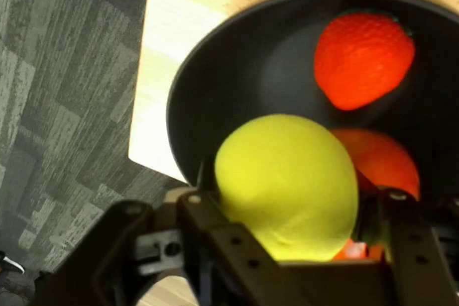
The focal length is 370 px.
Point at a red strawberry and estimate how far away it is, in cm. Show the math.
Position in the image: (364, 54)
Edge pixels: (332, 20), (388, 92)
Size in the image = sqrt((388 - 332)^2 + (92 - 20)^2) = 91 px
True size: about 4.5 cm
Depth = focal length * true size / size in the image = 370 * 4.5 / 91 = 18.3 cm
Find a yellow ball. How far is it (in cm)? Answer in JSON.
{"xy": [284, 169], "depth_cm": 13.7}
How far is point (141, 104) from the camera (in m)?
0.285
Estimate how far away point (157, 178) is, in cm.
177.6
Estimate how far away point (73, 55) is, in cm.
140.0
